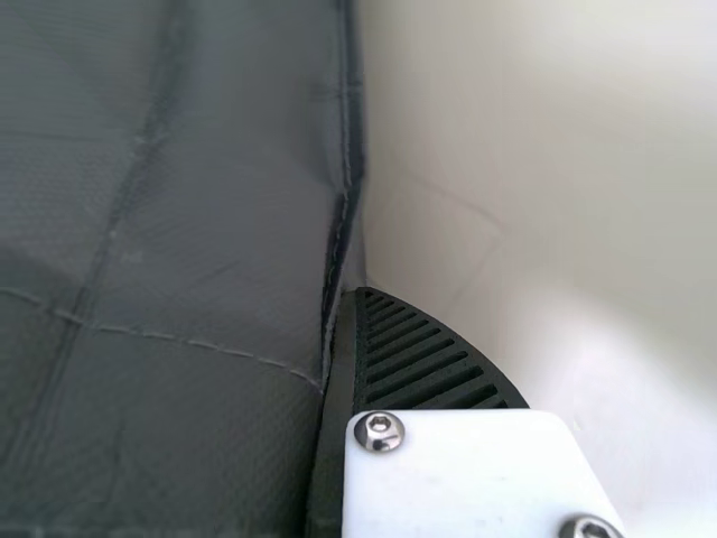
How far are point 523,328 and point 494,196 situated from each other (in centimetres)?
5.5

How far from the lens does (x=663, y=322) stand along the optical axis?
132 mm

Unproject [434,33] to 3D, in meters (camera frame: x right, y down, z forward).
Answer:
(0.038, -0.120, 0.223)

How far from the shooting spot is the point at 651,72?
0.150 meters

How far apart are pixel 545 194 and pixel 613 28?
0.066 m

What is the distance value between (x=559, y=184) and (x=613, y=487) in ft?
0.336

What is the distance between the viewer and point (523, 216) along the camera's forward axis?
169mm

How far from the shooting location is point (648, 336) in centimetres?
13.4

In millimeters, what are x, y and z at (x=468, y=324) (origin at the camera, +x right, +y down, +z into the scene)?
(43, 22, 175)

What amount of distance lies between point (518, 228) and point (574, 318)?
41 mm

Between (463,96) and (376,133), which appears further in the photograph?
(376,133)

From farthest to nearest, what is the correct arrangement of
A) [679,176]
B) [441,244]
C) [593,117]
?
[441,244]
[593,117]
[679,176]

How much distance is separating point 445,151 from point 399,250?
1.96 inches

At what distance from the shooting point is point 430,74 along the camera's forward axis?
0.716 ft

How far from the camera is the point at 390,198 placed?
0.218 metres

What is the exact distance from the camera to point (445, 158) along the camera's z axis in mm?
201

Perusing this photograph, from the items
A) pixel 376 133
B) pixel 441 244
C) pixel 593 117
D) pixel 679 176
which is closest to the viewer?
pixel 679 176

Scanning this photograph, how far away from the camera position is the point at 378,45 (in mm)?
250

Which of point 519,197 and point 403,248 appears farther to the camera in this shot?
point 403,248

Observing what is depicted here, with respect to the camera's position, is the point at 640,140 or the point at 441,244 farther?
the point at 441,244

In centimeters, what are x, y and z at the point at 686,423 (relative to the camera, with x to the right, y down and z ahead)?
(9.3, 4.4, 12.4)

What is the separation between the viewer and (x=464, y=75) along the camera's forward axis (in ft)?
0.669

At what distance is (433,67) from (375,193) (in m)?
0.068
